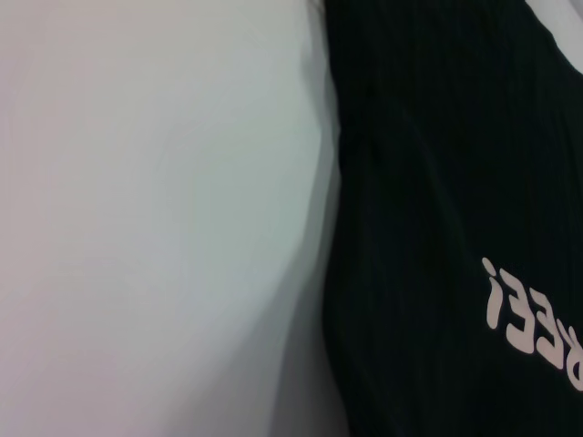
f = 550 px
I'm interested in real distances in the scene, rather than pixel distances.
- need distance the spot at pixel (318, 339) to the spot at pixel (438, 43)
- ~290 mm
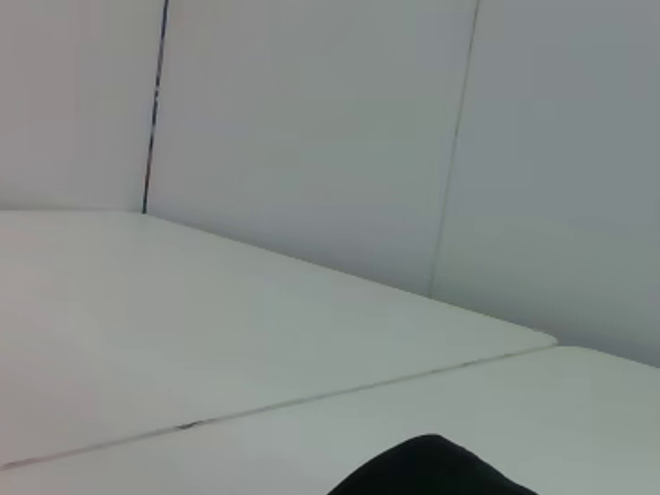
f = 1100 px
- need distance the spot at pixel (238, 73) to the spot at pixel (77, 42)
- ~164 mm
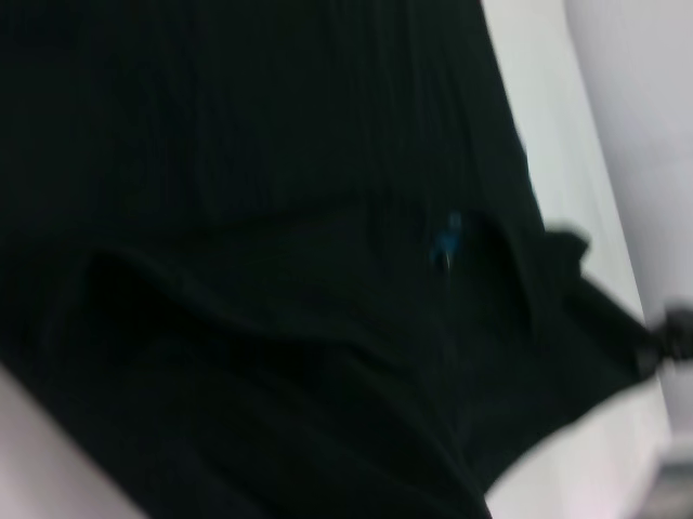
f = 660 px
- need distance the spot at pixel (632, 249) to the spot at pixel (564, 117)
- ~253 mm
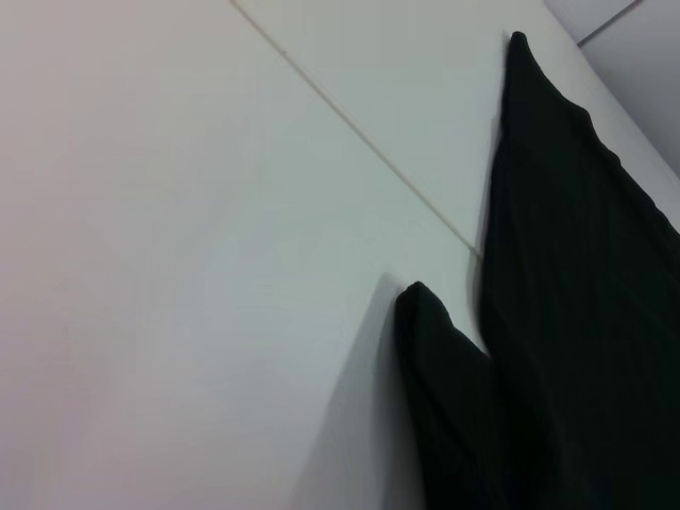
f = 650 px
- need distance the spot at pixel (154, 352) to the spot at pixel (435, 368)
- ~116 mm
